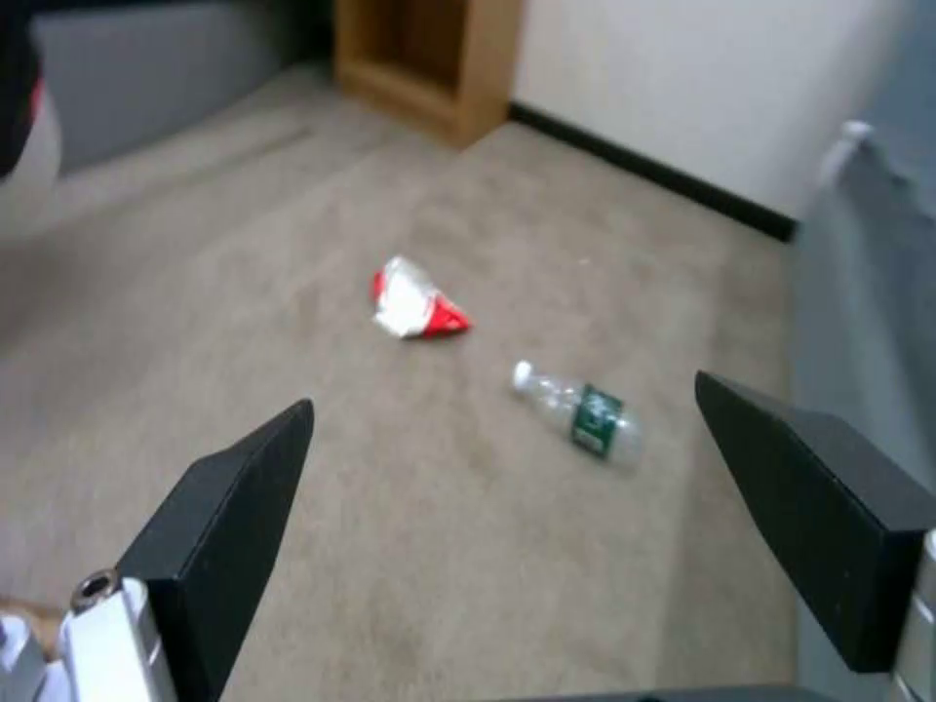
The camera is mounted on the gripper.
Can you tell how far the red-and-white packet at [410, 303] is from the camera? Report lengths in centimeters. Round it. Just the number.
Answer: 73
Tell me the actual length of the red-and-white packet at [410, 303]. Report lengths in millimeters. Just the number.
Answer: 127
